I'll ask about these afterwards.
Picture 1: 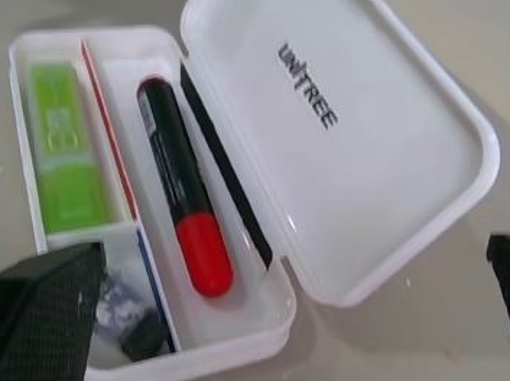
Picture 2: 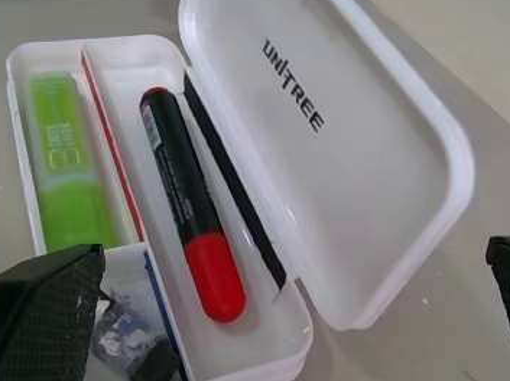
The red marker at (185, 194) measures 0.7 in across.
